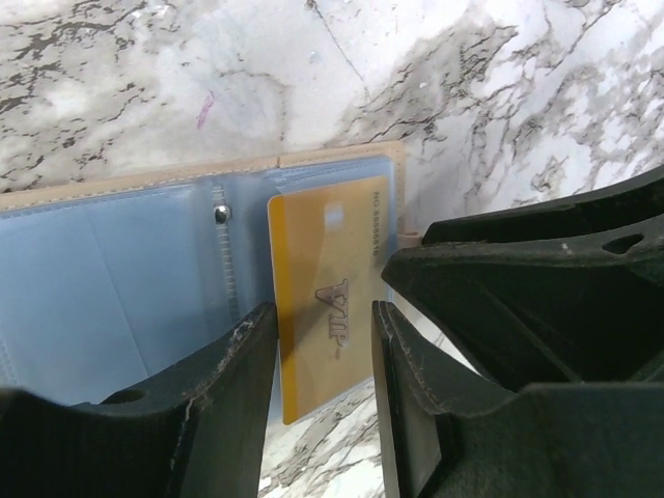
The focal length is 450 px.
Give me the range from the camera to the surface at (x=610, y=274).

11.6 cm

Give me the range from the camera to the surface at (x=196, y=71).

13.2 cm

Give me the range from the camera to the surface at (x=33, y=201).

11.9 cm

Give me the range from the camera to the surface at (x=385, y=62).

16.8 cm

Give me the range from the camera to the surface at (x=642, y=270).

10.9 cm

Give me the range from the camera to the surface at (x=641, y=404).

3.2 cm

